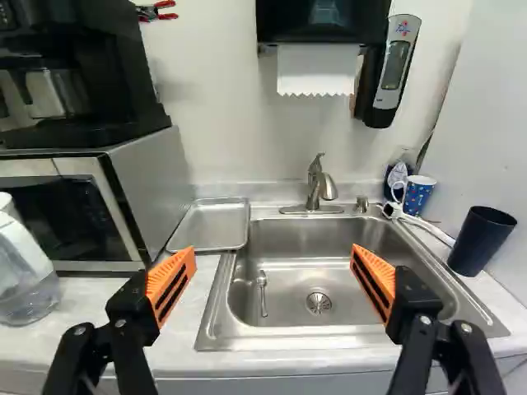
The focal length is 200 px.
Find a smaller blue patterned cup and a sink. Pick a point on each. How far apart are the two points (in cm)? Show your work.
Smaller blue patterned cup: at (419, 196), depth ≈ 68.8 cm
Sink: at (329, 285), depth ≈ 73.8 cm
Offset in the image plane ≈ 44.9 cm
Depth offset = 73.8 - 68.8 = 5.0 cm
Straight-line distance = sqrt(offset in the image plane^2 + depth offset^2) = sqrt(44.9^2 + 5.0^2) = 45.2 cm
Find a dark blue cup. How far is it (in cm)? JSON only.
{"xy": [482, 239], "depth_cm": 44.3}
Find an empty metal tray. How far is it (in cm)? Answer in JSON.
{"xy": [211, 224], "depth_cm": 72.0}
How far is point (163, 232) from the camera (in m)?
0.570
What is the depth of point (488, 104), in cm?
50.4
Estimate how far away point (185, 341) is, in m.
0.380
